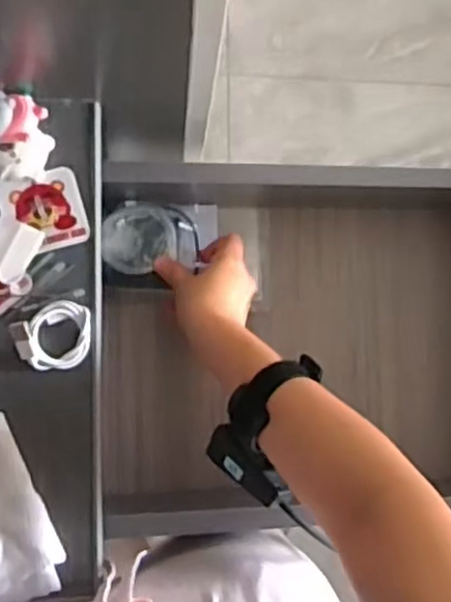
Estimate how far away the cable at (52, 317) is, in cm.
50.9
